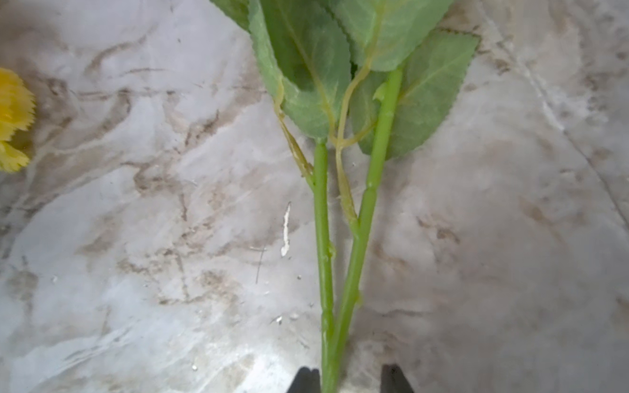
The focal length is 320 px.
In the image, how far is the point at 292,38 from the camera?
0.305 ft

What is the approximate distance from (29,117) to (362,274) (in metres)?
0.16

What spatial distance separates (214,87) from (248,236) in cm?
5.9

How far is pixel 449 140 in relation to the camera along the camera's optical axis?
0.360ft

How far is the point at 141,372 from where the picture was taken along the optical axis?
0.14 metres

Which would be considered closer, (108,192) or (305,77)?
(305,77)

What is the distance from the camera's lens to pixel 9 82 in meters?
0.15

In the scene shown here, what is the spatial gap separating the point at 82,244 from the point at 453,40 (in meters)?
0.17

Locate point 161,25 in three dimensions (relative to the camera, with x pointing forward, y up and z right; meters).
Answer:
(0.146, 0.068, -0.064)

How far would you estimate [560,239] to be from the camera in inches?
3.87

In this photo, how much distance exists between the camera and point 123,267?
14.7cm

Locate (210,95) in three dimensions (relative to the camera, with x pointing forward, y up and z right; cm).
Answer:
(13.8, 3.9, -4.2)

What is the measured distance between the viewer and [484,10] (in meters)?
0.11

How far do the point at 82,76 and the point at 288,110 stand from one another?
0.356ft

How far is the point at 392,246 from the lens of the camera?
0.11 metres

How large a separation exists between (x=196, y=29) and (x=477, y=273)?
0.472 feet

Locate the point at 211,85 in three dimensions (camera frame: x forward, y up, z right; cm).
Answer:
(13.8, 4.3, -4.1)

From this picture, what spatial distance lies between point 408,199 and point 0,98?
171 millimetres

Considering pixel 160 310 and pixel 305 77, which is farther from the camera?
pixel 160 310

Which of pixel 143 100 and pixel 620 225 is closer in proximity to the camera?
pixel 620 225

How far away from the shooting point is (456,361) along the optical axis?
0.350ft
